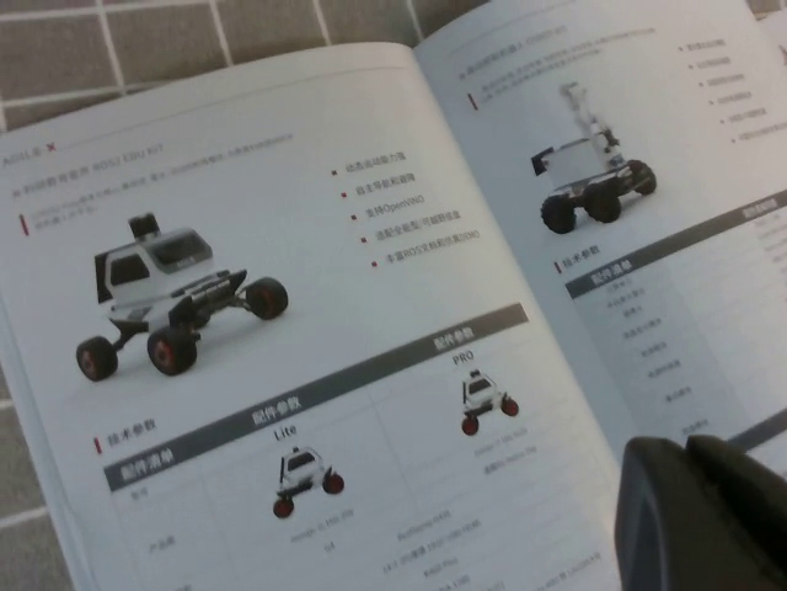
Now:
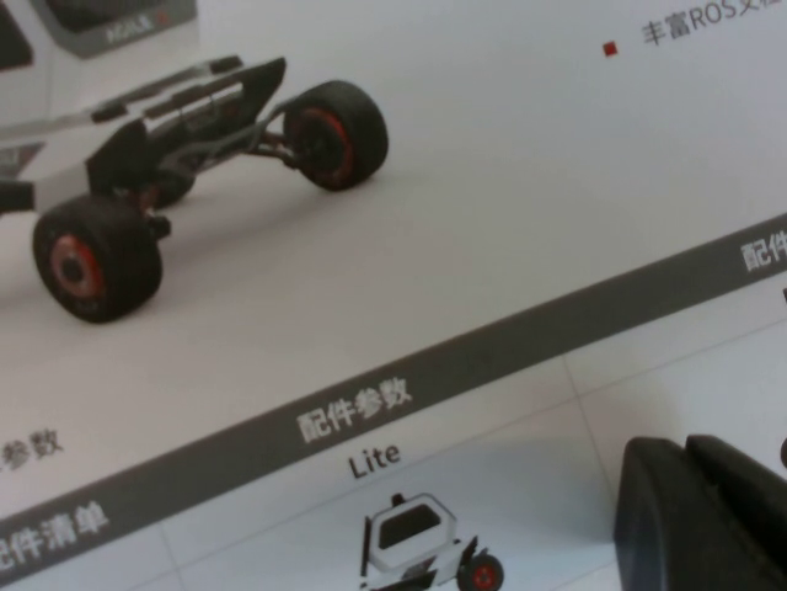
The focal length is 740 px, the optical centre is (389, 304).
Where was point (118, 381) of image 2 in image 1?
[173, 398]
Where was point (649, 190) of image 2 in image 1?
[383, 322]
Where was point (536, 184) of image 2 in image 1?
[339, 320]
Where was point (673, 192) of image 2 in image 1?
[393, 322]
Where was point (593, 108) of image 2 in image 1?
[361, 292]
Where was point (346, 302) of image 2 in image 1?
[263, 366]
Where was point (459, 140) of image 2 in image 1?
[308, 305]
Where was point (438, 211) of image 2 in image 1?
[300, 331]
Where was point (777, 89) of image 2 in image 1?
[434, 283]
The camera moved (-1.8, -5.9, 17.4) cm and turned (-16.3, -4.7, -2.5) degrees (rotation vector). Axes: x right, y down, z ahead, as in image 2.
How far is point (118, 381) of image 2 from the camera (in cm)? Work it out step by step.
Match in image 1: (173, 398)
Lens distortion: small
With the camera's turn undone = (173, 398) rotated by (16.3, 4.7, 2.5) degrees = (237, 178)
Disparity in y = 178 - 381 = -203 px
Pixels from centre = 178 - 304 = -126 px
Depth = (focal length * move down - pixels from centre * move ahead) / disparity = (740 * (-5.9) - (-126) * 17.4) / (-203) = (-4366 - (-2192.4)) / (-203) = -2173.6 / (-203) = 10.7 cm
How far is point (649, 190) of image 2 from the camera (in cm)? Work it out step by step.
Match in image 1: (383, 322)
Lens distortion: small
With the camera's turn undone = (383, 322) rotated by (16.3, 4.7, 2.5) degrees = (449, 108)
Disparity in x = 449 - 649 = -200 px
Pixels from centre = 449 - 389 = 60 px
Depth = (focal length * move right - pixels from centre * move ahead) / disparity = (740 * (-1.8) - 60 * 17.4) / (-200) = (-1332 - 1044) / (-200) = -2376 / (-200) = 11.9 cm
